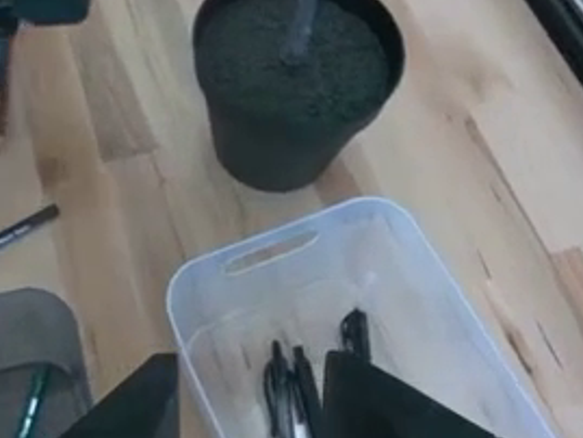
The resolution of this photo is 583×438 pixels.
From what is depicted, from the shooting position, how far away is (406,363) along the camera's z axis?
425 millimetres

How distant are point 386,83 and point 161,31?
0.636 feet

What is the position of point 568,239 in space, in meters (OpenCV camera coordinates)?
(0.178, 0.014, 0.491)

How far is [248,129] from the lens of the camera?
0.40 m

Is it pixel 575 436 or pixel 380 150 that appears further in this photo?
pixel 380 150

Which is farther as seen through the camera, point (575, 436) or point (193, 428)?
point (575, 436)

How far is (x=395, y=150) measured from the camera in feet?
1.65

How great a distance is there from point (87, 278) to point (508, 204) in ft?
0.93

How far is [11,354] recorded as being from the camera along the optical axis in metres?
0.38

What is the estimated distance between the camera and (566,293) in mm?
470

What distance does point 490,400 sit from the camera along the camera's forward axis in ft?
1.38

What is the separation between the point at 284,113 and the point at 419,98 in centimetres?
16.6

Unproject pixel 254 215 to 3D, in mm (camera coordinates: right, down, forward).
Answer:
(-26, -2, 459)

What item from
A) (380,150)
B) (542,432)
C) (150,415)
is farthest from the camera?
(380,150)

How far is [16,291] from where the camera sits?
14.77 inches

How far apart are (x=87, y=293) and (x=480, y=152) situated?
0.939ft

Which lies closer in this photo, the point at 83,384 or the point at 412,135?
the point at 83,384

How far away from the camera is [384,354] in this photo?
1.392 feet

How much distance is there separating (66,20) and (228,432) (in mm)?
251

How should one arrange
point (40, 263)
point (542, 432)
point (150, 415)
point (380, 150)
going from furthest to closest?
point (380, 150), point (40, 263), point (542, 432), point (150, 415)

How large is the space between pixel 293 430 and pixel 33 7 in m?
0.28

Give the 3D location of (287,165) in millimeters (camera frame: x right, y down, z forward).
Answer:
(-4, -31, 428)

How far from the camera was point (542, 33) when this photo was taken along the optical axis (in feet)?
1.91
